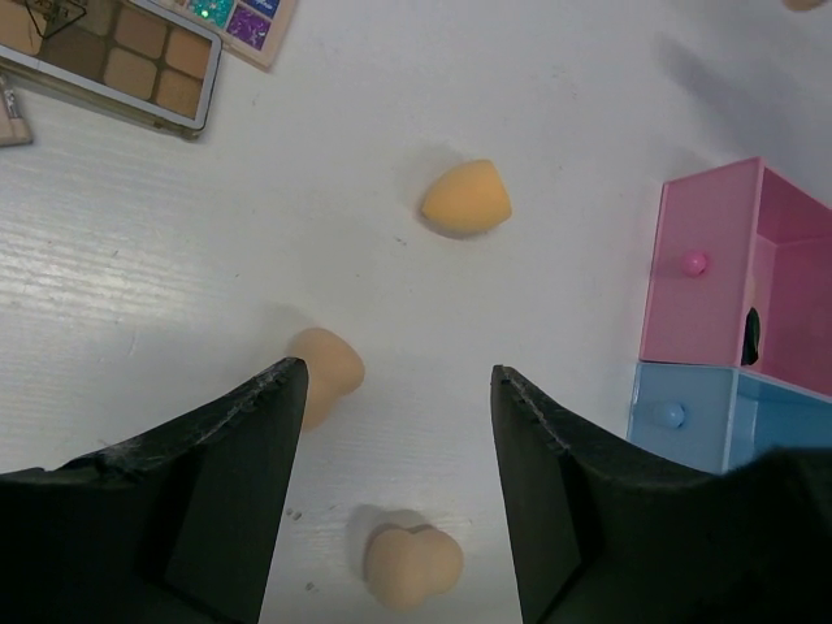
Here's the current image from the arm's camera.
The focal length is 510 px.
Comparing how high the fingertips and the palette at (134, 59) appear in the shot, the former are lower.
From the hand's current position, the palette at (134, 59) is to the left.
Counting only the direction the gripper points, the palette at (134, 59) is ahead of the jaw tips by 14.9 cm.
